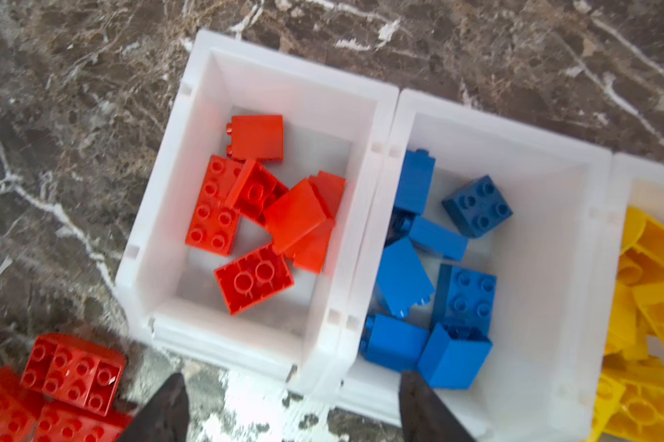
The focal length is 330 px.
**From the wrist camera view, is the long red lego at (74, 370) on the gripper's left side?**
yes

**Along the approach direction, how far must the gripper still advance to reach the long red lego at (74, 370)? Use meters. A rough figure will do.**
~0.09m

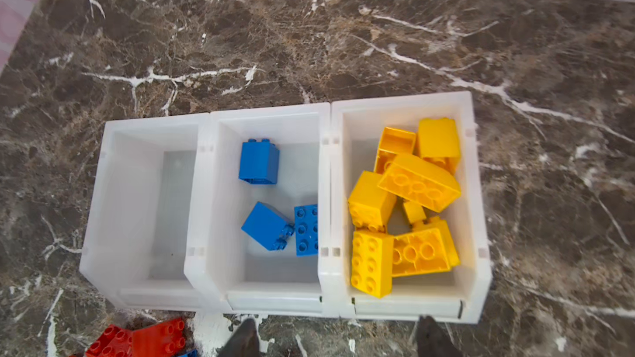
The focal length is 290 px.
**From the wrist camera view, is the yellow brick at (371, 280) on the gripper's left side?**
no

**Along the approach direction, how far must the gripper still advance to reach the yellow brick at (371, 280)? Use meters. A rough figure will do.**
~0.12m

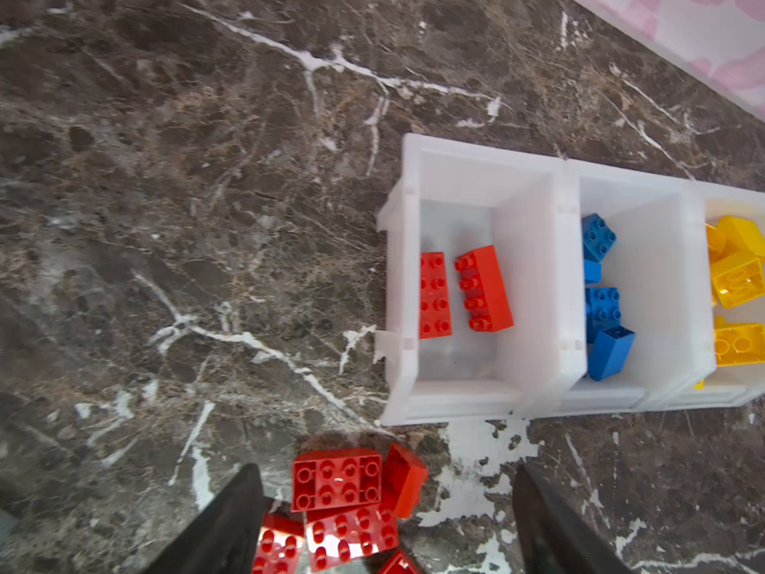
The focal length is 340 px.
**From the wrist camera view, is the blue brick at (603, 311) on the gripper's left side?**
no

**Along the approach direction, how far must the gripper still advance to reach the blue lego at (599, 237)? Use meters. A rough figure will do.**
~0.24m

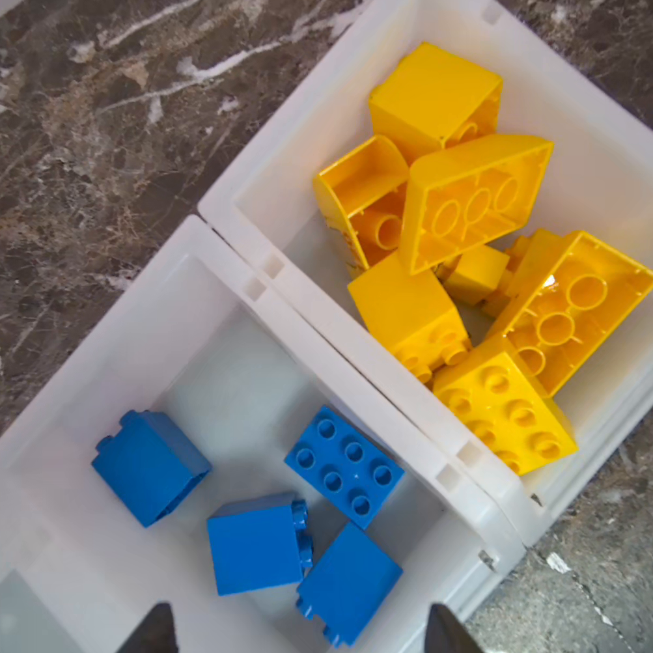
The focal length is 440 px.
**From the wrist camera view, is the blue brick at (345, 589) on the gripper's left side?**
no

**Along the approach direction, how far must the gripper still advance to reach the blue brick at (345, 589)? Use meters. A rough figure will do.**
~0.08m

